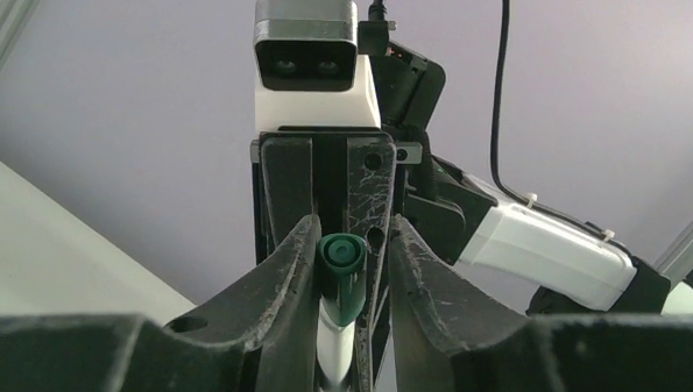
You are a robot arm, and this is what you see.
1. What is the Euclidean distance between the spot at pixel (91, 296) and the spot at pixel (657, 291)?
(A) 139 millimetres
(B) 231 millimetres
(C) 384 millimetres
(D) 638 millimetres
(D)
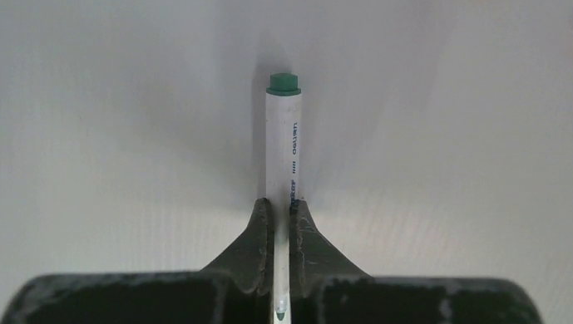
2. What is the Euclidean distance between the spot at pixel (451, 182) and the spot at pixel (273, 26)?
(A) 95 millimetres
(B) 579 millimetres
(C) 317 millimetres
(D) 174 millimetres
(A)
